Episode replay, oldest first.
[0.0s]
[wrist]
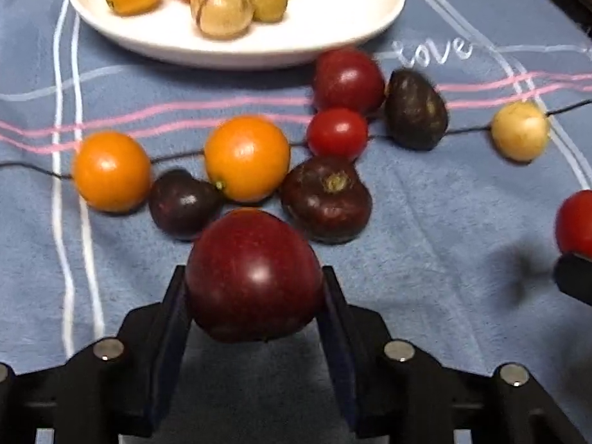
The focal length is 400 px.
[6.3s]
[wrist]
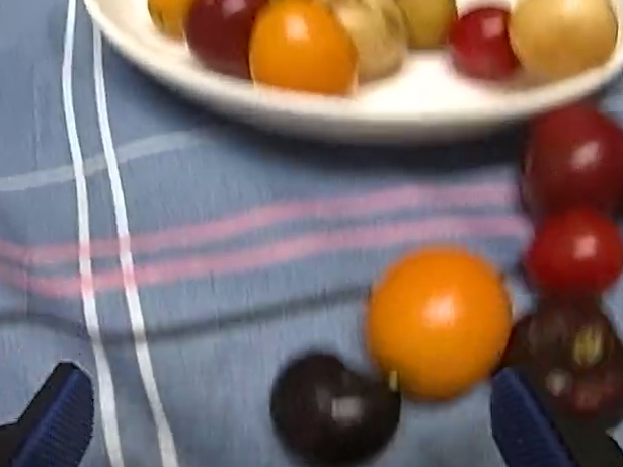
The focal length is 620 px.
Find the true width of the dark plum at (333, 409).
Just about 1.2 inches.
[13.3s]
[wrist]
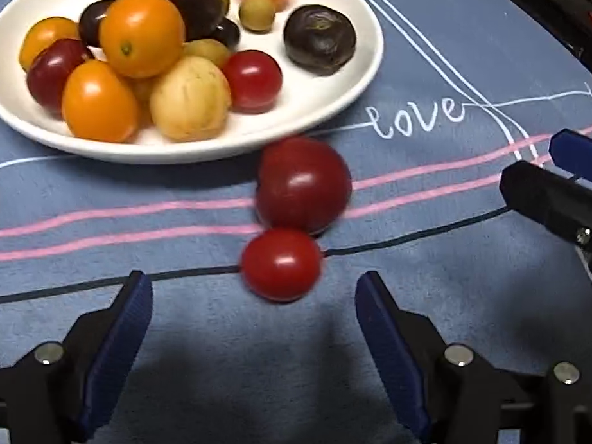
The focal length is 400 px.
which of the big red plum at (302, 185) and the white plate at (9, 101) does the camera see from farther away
That's the white plate.
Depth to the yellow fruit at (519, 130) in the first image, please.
About 7.6 inches from the camera.
